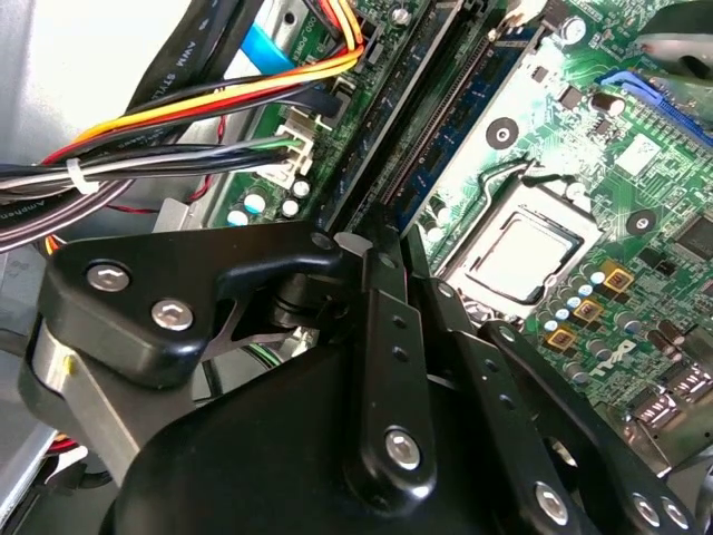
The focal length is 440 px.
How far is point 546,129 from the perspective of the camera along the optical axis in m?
0.16

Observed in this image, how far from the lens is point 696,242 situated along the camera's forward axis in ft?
0.62

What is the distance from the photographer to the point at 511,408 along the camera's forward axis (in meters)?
0.09

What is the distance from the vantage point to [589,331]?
21.1 cm

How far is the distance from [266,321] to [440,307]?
48mm

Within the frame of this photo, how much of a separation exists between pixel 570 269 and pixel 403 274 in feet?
0.32

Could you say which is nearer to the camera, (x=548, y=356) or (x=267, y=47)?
(x=267, y=47)

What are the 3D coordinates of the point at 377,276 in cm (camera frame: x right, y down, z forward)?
(0.6, 0.3, 11.8)

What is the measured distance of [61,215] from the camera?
11.7cm

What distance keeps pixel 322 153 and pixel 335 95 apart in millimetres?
29

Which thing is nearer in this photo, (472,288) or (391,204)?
(391,204)

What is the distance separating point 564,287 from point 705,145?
7.3cm

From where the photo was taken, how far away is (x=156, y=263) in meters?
0.08

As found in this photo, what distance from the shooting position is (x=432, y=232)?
0.18 metres

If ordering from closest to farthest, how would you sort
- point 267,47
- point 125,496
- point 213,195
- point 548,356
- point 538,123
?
point 125,496 < point 267,47 < point 538,123 < point 213,195 < point 548,356

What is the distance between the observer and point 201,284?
0.271ft

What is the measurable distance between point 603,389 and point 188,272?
229mm

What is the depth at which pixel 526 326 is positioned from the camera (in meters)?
0.21

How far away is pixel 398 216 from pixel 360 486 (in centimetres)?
11.0

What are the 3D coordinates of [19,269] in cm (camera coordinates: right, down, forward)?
(-11.8, 0.2, 15.4)

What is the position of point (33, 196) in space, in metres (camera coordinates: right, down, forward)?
(-0.081, -0.017, 0.110)

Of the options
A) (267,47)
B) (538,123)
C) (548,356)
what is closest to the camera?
(267,47)
